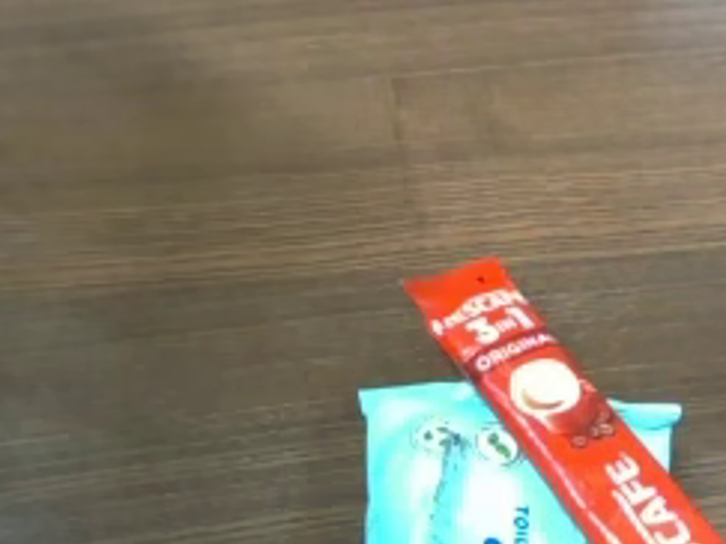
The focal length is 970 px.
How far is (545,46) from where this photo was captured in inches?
15.95

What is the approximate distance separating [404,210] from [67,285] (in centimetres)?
11.5

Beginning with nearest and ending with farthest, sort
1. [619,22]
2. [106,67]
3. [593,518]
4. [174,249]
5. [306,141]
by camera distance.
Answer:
[593,518] → [174,249] → [306,141] → [106,67] → [619,22]

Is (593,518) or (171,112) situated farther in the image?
(171,112)

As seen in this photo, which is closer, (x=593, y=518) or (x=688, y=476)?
(x=593, y=518)

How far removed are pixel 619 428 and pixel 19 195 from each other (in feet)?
0.71

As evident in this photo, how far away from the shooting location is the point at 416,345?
29.7 cm

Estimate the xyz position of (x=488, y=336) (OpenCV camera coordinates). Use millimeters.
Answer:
(33, 17, 257)

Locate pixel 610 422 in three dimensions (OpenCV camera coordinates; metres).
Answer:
(0.061, 0.037, 0.238)

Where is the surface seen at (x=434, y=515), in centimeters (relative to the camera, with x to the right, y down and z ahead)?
(1.7, 5.7, 22.6)

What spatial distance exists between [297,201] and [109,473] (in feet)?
0.39

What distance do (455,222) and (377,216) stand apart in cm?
2.7

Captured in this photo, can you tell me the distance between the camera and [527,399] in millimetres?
243

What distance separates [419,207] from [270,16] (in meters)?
0.13

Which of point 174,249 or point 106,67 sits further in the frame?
point 106,67

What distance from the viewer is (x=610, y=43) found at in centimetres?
40.8

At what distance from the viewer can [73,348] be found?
0.955 ft

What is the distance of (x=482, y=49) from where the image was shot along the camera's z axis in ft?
1.32

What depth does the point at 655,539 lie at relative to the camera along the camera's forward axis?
0.709 feet

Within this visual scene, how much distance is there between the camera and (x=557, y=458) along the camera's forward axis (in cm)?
23.1

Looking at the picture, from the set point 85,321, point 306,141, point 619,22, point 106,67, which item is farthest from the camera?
point 619,22

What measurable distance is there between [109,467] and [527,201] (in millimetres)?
168

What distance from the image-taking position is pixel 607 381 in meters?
0.29
